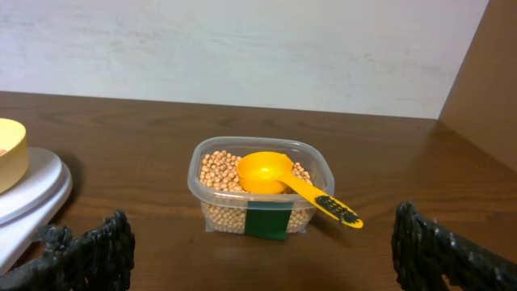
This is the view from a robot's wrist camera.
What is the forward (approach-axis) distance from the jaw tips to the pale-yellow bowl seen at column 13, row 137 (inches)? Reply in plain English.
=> For the fingertips to be even with the pale-yellow bowl seen at column 13, row 137, the arm must advance 7.6 inches.
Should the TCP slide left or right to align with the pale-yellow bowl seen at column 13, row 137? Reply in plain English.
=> The lateral correction needed for the pale-yellow bowl seen at column 13, row 137 is to the left.
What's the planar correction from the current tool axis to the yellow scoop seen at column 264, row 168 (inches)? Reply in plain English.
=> The alignment correction needed for the yellow scoop seen at column 264, row 168 in gripper coordinates is 0.3 inches to the right and 3.3 inches down.
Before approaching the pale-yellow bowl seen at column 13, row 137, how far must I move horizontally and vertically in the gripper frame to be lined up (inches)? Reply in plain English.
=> In the gripper frame, pointing the fingers straight at the pale-yellow bowl seen at column 13, row 137 calls for a shift of 10.7 inches to the left and 1.7 inches down.
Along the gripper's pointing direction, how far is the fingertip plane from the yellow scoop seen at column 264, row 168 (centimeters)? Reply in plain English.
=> The fingertips would draw even with the yellow scoop seen at column 264, row 168 after a forward move of 19.9 centimeters.
